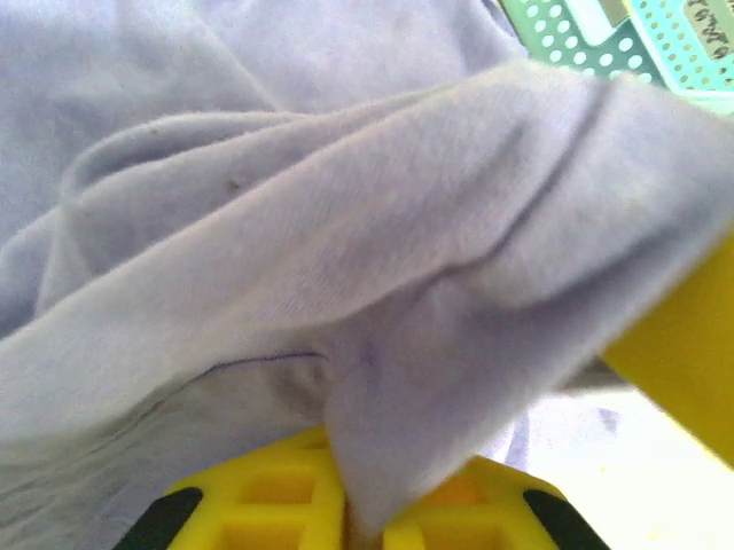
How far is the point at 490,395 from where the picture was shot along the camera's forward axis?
61 millimetres

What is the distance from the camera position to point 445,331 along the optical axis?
6.7 centimetres

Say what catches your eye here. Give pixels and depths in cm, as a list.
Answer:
- t-shirt [379, 288]: 6.9 cm

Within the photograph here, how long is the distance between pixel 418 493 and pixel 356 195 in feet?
0.14

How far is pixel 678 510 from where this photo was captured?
0.29 metres

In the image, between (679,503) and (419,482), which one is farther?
(679,503)

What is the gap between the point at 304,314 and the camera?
7.3 centimetres

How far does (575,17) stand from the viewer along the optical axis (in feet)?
1.13

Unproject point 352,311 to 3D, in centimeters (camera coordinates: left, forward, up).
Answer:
(0.1, 7.2, -0.5)

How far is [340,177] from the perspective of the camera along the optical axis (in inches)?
2.52

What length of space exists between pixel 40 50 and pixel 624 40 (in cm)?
35.4

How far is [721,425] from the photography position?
4.6 centimetres

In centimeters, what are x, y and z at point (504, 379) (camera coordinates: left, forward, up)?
(-1.9, 6.0, -1.4)

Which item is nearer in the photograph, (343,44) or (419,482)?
(419,482)

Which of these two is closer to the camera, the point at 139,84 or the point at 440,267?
the point at 440,267

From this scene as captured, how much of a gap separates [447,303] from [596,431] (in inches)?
10.22

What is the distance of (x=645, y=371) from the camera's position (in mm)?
54

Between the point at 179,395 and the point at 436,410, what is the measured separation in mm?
69
